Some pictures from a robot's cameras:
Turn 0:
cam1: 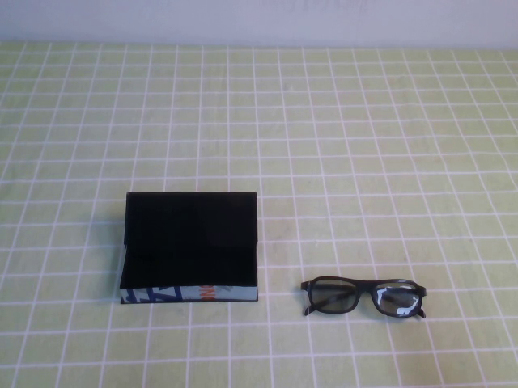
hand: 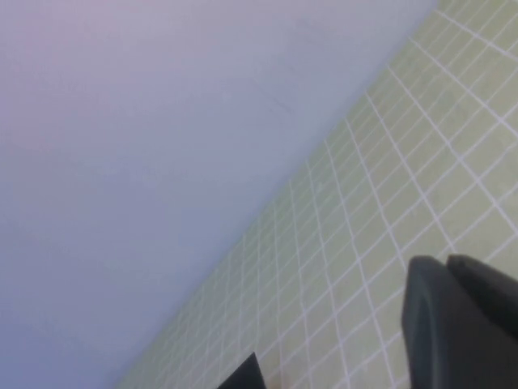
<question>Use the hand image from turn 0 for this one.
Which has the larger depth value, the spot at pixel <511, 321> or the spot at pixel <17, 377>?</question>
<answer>The spot at pixel <17, 377></answer>
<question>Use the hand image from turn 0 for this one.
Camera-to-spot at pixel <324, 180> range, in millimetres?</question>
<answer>About 714 millimetres</answer>
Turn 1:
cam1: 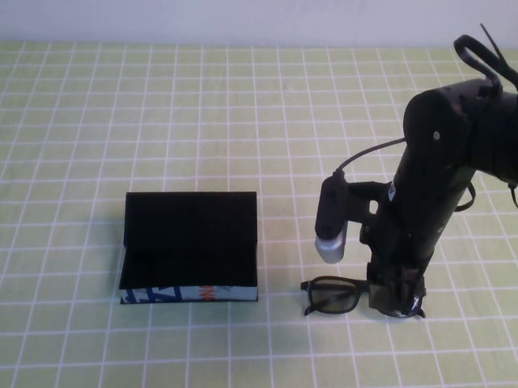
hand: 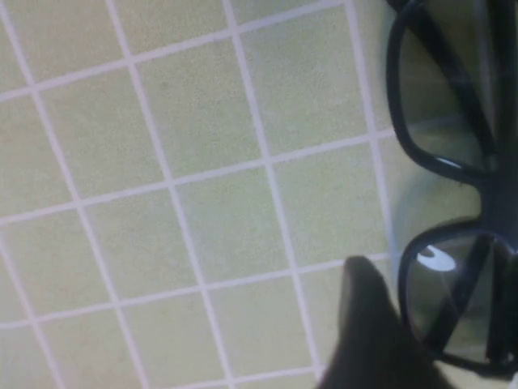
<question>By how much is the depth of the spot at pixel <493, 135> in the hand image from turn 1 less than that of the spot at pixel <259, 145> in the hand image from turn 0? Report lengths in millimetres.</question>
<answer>614 millimetres</answer>
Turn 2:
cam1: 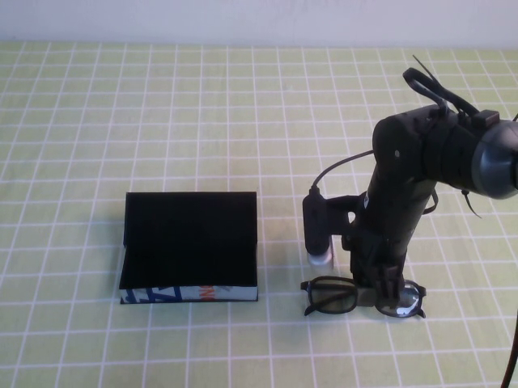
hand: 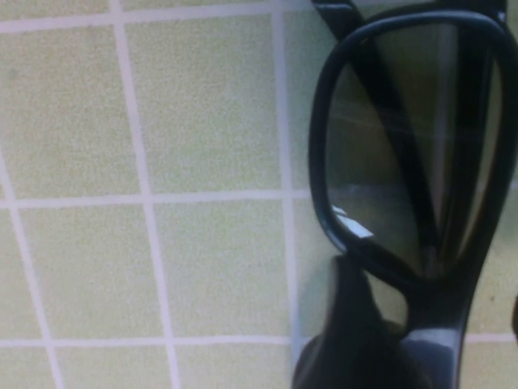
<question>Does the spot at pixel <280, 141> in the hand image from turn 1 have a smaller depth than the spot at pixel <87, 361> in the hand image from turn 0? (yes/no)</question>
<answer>Yes</answer>
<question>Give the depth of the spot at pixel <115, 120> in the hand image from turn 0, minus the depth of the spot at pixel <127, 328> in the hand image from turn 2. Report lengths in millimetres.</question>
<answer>601 millimetres</answer>
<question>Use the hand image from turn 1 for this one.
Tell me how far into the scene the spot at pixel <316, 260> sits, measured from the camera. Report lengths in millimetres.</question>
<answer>About 206 millimetres</answer>
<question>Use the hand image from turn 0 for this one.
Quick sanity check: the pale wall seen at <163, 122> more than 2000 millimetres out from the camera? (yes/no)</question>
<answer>No</answer>
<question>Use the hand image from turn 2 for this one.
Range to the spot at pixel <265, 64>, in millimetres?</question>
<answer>About 131 millimetres</answer>
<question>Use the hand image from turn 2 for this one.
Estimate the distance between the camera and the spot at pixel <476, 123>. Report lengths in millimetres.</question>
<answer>About 129 millimetres</answer>
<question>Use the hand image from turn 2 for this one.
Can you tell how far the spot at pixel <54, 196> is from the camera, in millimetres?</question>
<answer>About 147 millimetres</answer>
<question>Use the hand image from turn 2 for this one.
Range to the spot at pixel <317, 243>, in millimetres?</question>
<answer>About 146 millimetres</answer>
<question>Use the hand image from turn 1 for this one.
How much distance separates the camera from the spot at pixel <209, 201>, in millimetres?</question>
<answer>About 202 millimetres</answer>
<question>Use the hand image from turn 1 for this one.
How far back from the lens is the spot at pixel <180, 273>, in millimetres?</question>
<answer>About 214 millimetres</answer>
